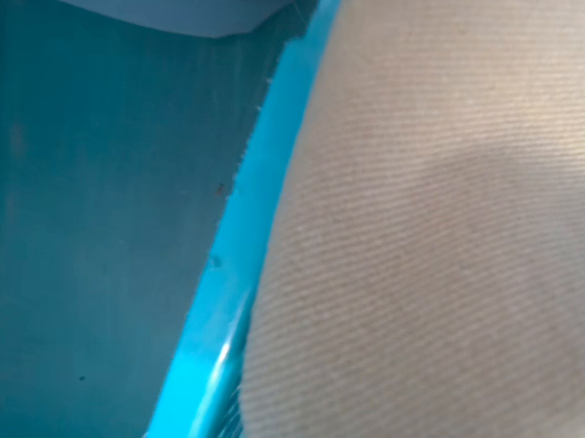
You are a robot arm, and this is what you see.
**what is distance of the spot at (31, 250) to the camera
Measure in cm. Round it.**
The camera is 23 cm from the spot at (31, 250).

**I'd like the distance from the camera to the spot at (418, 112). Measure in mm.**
I'd say 72 mm.

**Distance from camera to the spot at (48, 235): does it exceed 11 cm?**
yes

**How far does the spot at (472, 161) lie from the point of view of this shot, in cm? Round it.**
The depth is 7 cm.

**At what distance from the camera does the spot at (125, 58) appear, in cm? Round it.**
Roughly 20 cm from the viewpoint.

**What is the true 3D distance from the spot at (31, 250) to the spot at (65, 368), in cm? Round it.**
Close to 7 cm.

